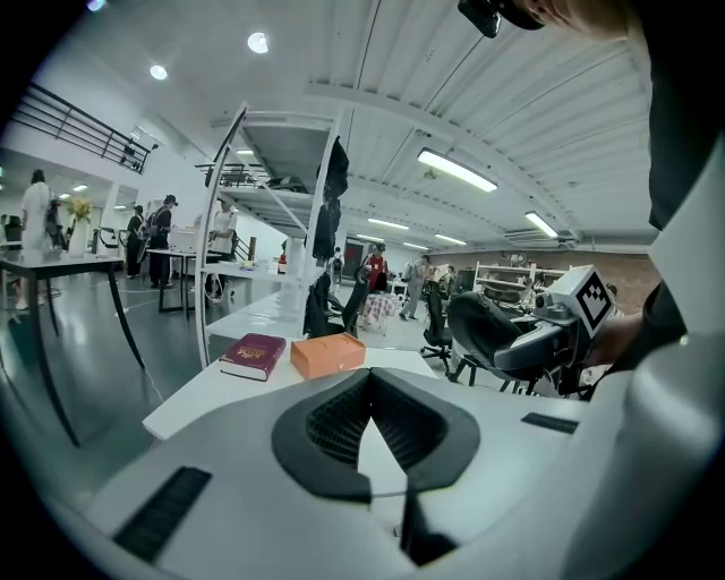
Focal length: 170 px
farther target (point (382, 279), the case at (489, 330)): point (382, 279)
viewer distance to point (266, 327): 0.99m
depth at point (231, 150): 0.63m
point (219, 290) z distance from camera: 2.23m
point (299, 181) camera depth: 1.01m
